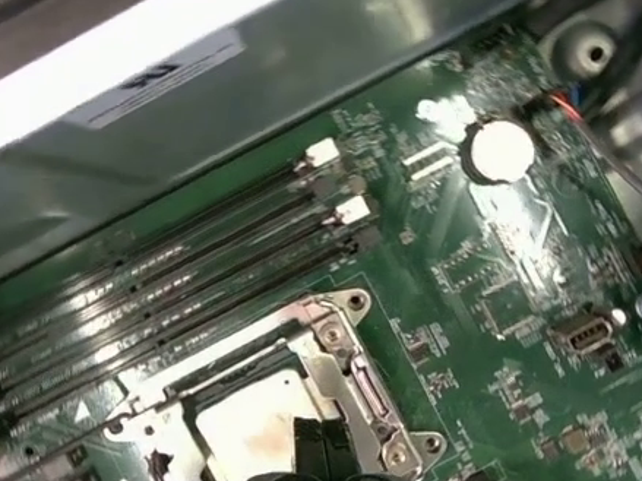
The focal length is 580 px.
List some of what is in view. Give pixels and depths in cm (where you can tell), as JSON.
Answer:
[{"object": "pale cpu", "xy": [244, 437], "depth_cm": 19.4}, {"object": "case wall", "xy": [259, 13]}]

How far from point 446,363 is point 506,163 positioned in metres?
0.071

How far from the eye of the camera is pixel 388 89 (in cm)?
19.8

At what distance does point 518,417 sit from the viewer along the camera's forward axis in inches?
8.06

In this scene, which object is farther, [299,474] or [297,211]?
[297,211]

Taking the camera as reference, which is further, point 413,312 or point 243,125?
point 413,312

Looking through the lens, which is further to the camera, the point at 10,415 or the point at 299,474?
the point at 10,415

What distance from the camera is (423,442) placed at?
20.3cm

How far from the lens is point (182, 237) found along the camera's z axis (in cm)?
19.7

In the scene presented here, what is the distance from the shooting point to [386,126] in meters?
0.199

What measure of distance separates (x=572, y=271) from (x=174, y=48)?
185mm

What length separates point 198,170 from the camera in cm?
19.2

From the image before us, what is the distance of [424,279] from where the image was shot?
20.2 centimetres

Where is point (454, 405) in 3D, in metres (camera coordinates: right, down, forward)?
(0.045, 0.057, 0.205)

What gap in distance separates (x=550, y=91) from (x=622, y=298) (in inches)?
3.00

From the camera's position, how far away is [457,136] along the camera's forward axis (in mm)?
200

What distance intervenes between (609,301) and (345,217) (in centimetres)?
9.8

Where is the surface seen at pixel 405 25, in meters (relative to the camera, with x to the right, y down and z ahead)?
(0.022, -0.055, 0.147)
